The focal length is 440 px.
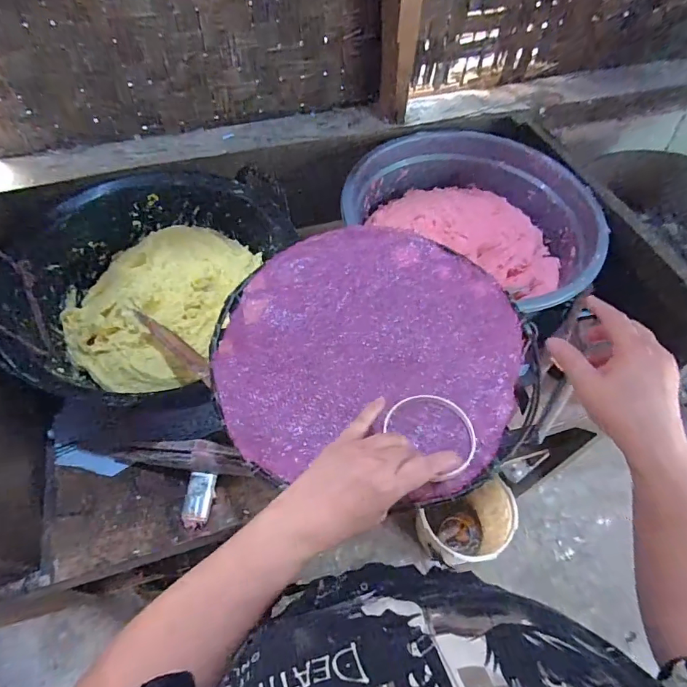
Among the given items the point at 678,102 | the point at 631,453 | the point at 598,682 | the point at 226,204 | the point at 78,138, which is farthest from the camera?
the point at 678,102

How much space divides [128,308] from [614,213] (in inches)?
30.01

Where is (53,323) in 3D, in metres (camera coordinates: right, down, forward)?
(-0.440, -0.030, 0.667)

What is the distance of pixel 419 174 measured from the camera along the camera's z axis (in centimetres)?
84.8

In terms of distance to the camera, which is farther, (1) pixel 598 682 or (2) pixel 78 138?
(2) pixel 78 138

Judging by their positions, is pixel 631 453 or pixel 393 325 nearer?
pixel 631 453

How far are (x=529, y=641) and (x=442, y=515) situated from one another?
1.121 metres

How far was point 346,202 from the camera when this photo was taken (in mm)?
711

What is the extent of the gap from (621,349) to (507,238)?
45.8 centimetres

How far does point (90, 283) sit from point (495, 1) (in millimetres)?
966

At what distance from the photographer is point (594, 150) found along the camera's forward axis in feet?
3.819

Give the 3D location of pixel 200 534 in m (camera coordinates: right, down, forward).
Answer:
(-0.190, 0.254, 0.587)

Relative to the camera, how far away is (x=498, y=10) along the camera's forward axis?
3.024 feet

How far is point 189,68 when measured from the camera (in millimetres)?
813

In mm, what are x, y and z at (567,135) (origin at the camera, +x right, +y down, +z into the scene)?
(543, -504, 1068)

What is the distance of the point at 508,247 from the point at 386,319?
365mm

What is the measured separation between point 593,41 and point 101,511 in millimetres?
1397

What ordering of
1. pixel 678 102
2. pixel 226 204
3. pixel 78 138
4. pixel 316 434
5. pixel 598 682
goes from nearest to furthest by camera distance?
pixel 598 682, pixel 316 434, pixel 226 204, pixel 78 138, pixel 678 102

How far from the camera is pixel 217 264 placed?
730mm

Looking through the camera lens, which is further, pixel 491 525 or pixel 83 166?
pixel 491 525

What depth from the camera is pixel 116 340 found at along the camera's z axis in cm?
63.4

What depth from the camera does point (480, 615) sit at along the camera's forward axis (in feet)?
0.958

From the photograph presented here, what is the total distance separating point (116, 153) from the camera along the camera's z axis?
0.879 meters
